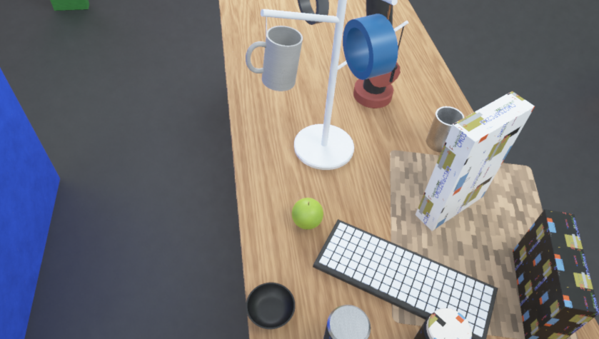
measured depth of the bowl @ [270, 305] = 91 cm.
measured depth of the mug @ [442, 128] = 115 cm.
measured depth of the point at [315, 156] = 116 cm.
measured depth of the point at [252, 233] = 102 cm.
measured depth of the point at [307, 215] = 99 cm.
measured depth of the point at [411, 8] = 167 cm.
the point at [240, 72]/the point at [568, 334] closer to camera = The point at [568, 334].
camera-to-point at [326, 107] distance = 109 cm.
